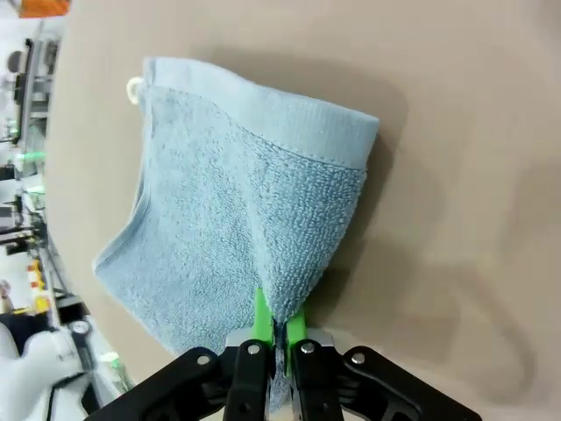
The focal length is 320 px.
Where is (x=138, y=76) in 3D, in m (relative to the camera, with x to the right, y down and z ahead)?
(-0.121, -0.118, 0.233)

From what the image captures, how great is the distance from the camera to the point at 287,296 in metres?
0.119

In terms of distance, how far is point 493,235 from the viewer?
0.095m

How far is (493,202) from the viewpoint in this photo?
3.66 inches

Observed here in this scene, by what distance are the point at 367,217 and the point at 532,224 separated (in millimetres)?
65

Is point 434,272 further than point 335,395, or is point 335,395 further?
point 434,272

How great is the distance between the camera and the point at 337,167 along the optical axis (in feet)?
0.344

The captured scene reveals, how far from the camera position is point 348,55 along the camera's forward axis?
4.67 inches

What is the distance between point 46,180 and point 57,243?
0.151 m

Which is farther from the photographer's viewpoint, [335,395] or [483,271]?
[483,271]

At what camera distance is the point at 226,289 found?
16.7cm

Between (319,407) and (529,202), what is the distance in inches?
3.67

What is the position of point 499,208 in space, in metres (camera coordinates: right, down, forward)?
(0.075, -0.003, 0.092)

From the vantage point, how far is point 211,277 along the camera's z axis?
6.83 inches

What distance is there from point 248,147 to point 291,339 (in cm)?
7.4

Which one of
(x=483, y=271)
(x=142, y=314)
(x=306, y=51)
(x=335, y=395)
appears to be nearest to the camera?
(x=335, y=395)

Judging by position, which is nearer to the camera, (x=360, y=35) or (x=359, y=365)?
(x=359, y=365)

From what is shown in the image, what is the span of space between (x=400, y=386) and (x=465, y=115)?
91mm

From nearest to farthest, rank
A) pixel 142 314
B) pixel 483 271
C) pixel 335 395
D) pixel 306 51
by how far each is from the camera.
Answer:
pixel 335 395
pixel 483 271
pixel 306 51
pixel 142 314

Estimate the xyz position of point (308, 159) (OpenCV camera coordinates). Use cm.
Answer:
(0.9, -1.9, 10.7)

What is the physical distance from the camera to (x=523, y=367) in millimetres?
88

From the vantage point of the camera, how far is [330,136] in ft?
0.336
